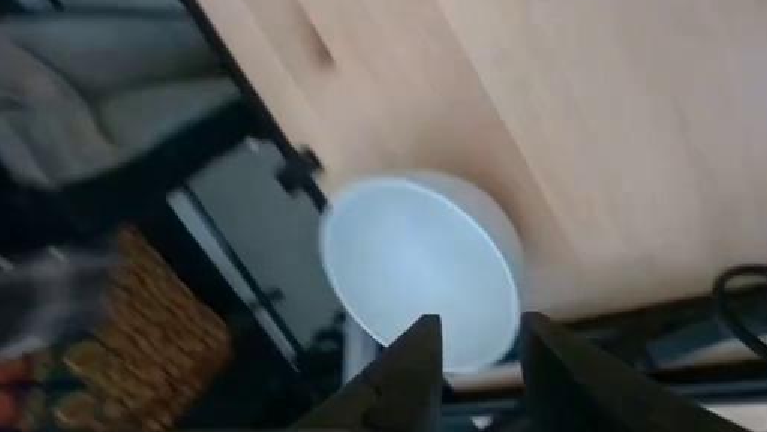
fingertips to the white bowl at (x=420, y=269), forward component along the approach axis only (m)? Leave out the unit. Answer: 0.239
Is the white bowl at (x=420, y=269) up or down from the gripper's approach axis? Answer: down
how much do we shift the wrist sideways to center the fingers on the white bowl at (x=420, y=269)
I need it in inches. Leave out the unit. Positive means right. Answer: -0.9
